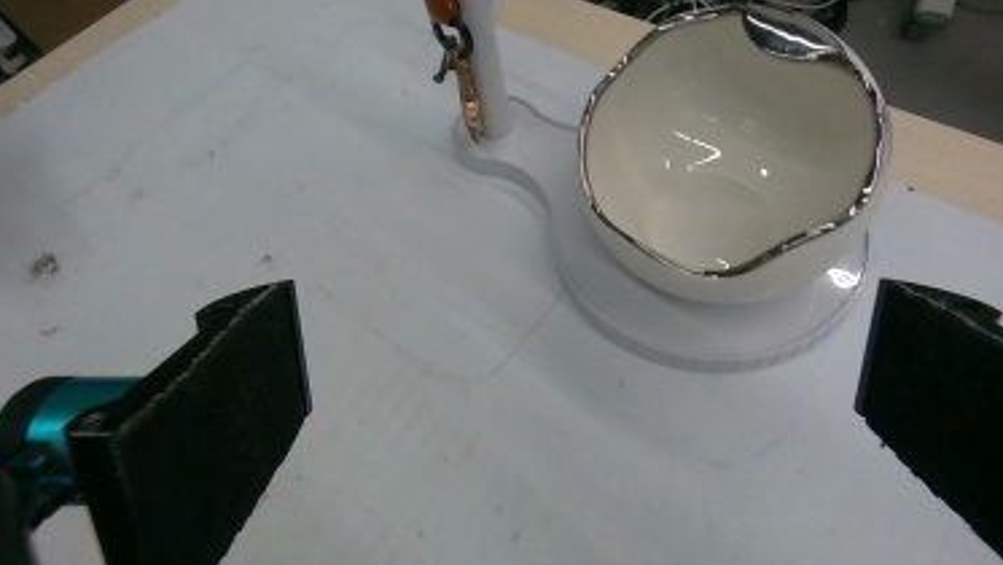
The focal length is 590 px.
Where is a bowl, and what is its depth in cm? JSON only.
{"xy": [735, 135], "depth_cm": 30.2}
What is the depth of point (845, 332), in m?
0.292
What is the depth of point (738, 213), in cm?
30.8
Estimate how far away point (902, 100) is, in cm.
120.1
